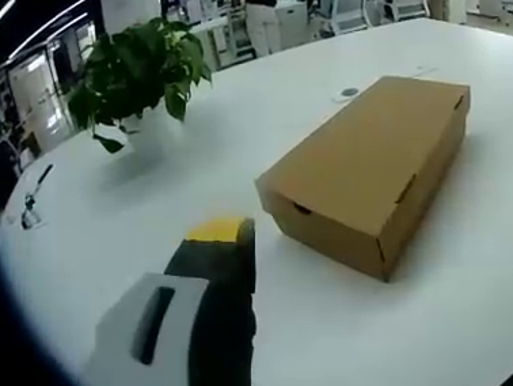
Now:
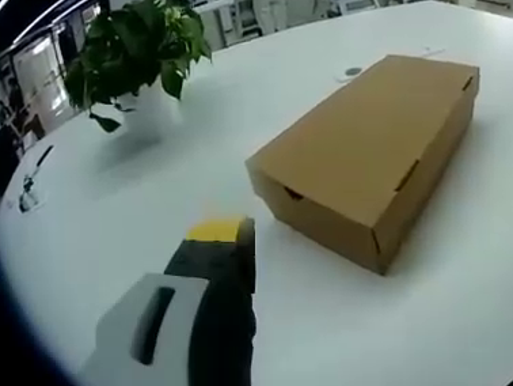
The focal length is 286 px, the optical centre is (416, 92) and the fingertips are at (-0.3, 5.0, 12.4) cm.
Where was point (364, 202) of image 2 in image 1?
[368, 214]
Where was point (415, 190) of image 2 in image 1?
[415, 202]
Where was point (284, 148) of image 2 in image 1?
[290, 168]
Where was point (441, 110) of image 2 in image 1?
[436, 128]
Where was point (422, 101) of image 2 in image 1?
[417, 120]
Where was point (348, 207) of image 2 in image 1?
[353, 219]
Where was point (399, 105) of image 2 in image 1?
[396, 125]
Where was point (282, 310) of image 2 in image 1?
[288, 316]
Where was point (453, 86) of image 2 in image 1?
[446, 105]
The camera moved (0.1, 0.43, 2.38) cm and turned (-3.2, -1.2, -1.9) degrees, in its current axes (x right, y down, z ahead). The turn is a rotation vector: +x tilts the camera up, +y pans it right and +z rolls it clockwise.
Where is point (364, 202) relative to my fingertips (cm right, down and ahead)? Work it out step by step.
Match in image 1: (368, 214)
Lens distortion: small
Without the rotation = (368, 214) rotated by (3.2, 1.2, 1.9) degrees = (371, 194)
Parallax in y = 194 - 202 = -8 px, too small to triangulate
Depth by eye: about 20.7 cm
Right of the camera: about -4.0 cm
Down from the camera: about 8.4 cm
From the fingertips = (right, down, depth) - fingertips = (-4.0, 8.4, 20.7) - (-0.3, 5.0, 12.4) = (-3.7, 3.4, 8.3) cm
Between the fingers? no
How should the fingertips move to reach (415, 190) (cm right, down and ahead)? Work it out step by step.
Match in image 1: (415, 202)
Lens distortion: small
Without the rotation = (415, 202) rotated by (3.2, 1.2, 1.9) degrees = (418, 184)
Parallax in y = 184 - 190 = -6 px, too small to triangulate
Depth by eye: about 26.0 cm
Right of the camera: about 0.0 cm
Down from the camera: about 9.3 cm
From the fingertips = (right, down, depth) - fingertips = (0.0, 9.3, 26.0) - (-0.3, 5.0, 12.4) = (0.3, 4.3, 13.6) cm
Between the fingers? no
